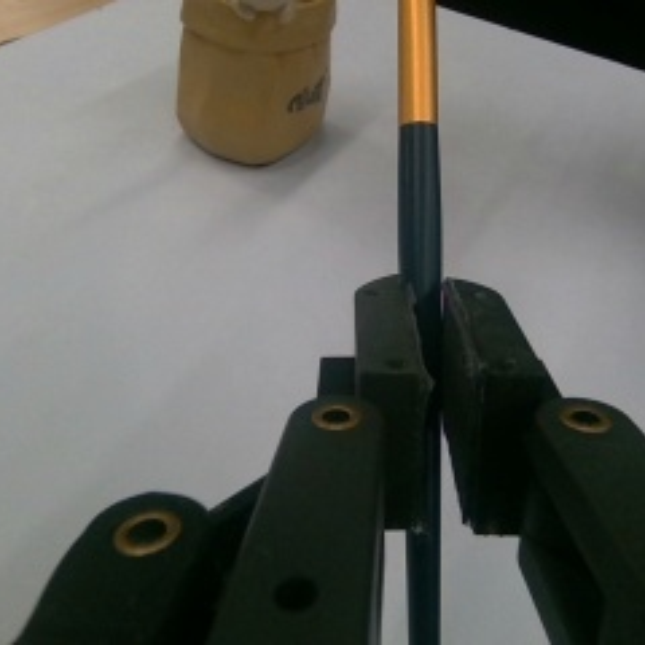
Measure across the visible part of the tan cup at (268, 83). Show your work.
True span ≈ 7.6 cm
Opposite edges: (178, 83), (329, 83)
Span in pixels = 329 - 178 = 151 px
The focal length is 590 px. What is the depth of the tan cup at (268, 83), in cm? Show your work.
Depth = focal length × true span / span in pixels = 590 × 7.6 / 151 = 29.7 cm
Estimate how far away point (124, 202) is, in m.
0.28
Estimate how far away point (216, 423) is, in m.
0.21
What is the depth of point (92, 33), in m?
0.38
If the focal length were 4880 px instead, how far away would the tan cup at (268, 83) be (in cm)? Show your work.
Depth = focal length × true span / span in pixels = 4880 × 7.6 / 151 = 245.6 cm
